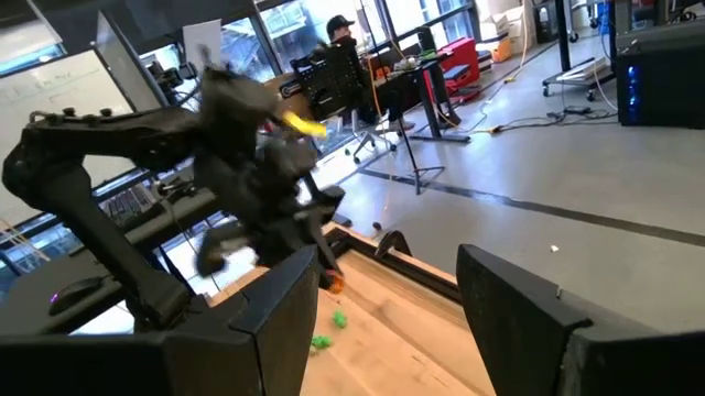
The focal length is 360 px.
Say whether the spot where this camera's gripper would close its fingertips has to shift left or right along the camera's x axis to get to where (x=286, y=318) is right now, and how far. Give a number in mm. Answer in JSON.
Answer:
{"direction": "left", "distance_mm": 25}

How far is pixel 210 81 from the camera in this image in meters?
0.345

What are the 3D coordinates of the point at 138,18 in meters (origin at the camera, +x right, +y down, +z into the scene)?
(-1.812, -1.472, 2.889)

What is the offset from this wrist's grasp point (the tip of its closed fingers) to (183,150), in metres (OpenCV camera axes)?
(-0.197, -0.069, 0.266)

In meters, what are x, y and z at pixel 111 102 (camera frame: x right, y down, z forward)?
(-1.866, -0.716, 2.660)

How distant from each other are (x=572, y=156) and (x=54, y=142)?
9.035 ft

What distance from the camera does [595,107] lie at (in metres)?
2.960

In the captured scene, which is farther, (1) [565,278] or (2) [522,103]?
(2) [522,103]

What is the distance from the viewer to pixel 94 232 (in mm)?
524

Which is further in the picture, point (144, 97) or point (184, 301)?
point (144, 97)

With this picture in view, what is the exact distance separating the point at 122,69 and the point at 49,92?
6.804 feet

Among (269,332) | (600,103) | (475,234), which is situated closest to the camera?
(269,332)

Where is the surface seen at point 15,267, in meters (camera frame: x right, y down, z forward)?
(-2.523, 0.515, 2.594)

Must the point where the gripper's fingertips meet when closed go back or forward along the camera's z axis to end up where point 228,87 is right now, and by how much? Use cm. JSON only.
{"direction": "forward", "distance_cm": 23.6}

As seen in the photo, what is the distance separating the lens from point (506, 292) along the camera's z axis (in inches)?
3.02

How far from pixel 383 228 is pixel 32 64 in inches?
104.62

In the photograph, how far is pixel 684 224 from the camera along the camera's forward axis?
1631 millimetres

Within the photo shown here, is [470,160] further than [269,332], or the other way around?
[470,160]

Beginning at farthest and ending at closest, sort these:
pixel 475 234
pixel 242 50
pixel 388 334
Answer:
pixel 242 50, pixel 475 234, pixel 388 334

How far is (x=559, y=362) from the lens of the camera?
0.198 ft

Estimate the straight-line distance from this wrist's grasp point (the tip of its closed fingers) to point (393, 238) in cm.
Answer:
61.1

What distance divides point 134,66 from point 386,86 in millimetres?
2089

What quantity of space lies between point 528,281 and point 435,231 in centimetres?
225.9

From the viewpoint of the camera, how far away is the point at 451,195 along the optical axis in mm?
2607

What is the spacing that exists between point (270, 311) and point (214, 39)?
3221 mm

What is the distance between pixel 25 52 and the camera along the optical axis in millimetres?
2500

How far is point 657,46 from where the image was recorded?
2.229 m
